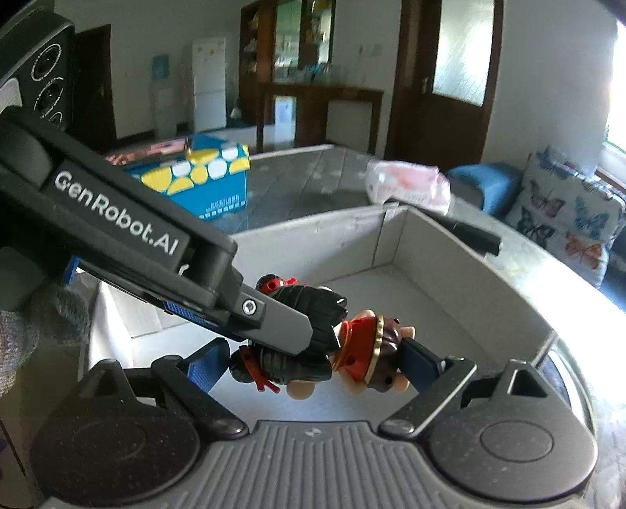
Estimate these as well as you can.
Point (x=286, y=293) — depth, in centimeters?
I'd say 16.0 centimeters.
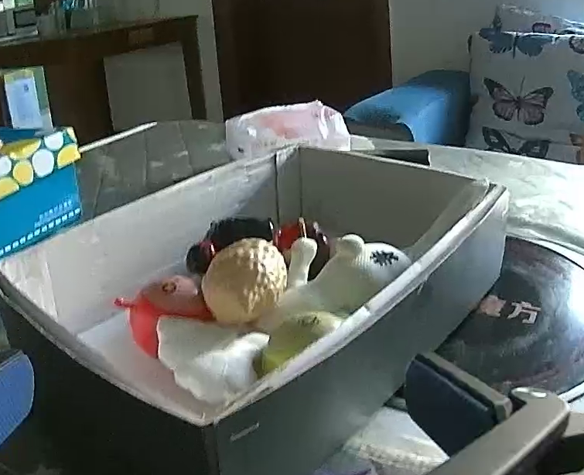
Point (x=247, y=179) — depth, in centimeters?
I'd say 44.3 centimeters.
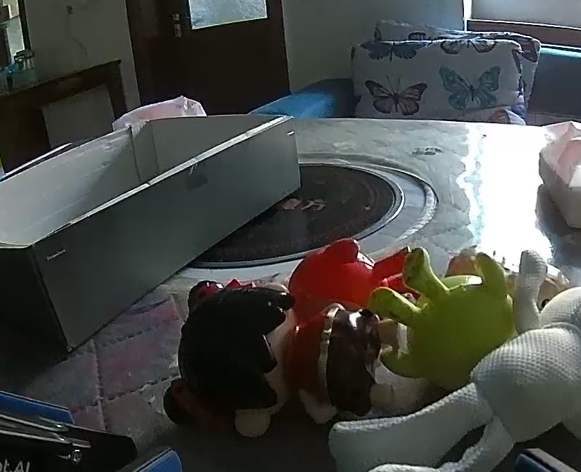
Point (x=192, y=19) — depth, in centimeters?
I'd say 263.5 centimeters.
